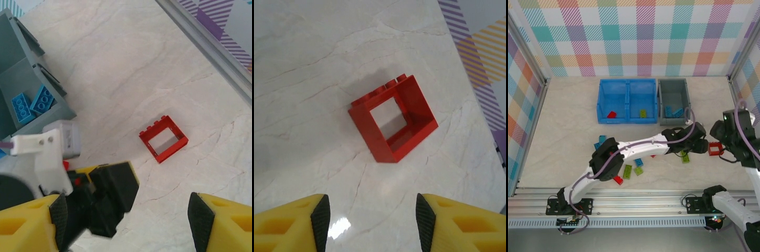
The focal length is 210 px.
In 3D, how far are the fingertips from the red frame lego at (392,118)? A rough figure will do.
roughly 13 cm
